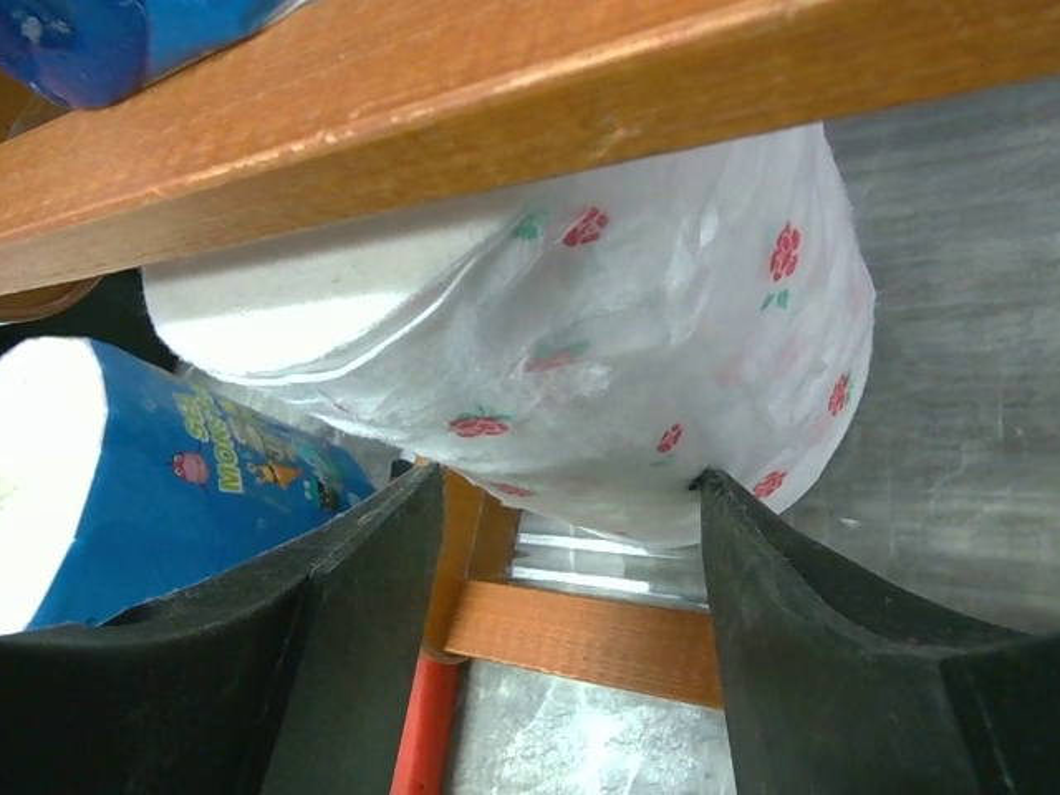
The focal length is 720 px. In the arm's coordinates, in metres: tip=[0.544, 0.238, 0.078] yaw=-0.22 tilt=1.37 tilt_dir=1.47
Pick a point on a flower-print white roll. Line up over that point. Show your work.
Flower-print white roll: at (658, 333)
Spot straight below the gripper: (568, 484)
Offset right in the picture ~ 0.040 m
Offset up in the picture ~ 0.003 m
Picture right, in the arm's axes = (cos(yaw), sin(yaw)) = (cos(-0.22), sin(-0.22)) = (0.976, -0.218)
Picture up, in the arm's axes = (-sin(yaw), cos(yaw)) = (0.218, 0.976)
Move = offset right * picture right + offset up * picture up = 0.040 * (0.976, -0.218) + 0.003 * (0.218, 0.976) = (0.040, -0.006) m
Target = tip + move = (0.544, 0.238) + (0.040, -0.006) = (0.584, 0.232) m
Length of the move = sqrt(0.040**2 + (-0.006)**2) = 0.040 m
Lined up before the move (within 0.02 m)? 0.040 >= 0.02, so no
